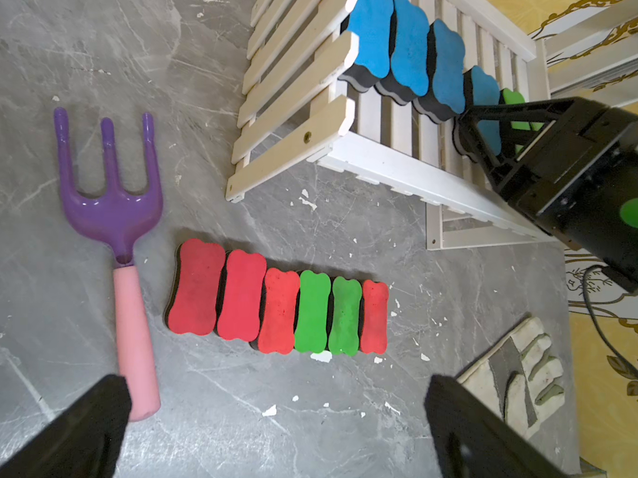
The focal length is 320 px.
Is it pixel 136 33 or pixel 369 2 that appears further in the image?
pixel 136 33

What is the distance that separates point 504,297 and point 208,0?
0.567 m

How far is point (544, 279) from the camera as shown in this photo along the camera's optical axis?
0.634 m

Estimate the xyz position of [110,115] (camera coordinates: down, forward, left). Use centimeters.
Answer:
(-9.7, 23.8, 17.5)

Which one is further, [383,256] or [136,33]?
[383,256]

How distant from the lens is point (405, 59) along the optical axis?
0.734 feet

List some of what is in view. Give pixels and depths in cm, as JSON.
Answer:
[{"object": "pink handle", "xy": [136, 346], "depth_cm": 22.0}]

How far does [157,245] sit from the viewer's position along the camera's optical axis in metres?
0.252

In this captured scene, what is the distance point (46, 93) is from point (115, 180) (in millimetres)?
81

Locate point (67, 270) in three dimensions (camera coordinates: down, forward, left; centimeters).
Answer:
(2.2, 21.2, 18.7)

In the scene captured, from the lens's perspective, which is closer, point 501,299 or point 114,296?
point 114,296

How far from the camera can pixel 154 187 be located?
0.248 metres

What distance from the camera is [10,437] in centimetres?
18.8

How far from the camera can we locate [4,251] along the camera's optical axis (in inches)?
7.52

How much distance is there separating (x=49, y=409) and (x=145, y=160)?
184mm

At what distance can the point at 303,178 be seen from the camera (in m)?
0.348

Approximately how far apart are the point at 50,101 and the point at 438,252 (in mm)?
464

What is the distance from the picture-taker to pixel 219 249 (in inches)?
10.46
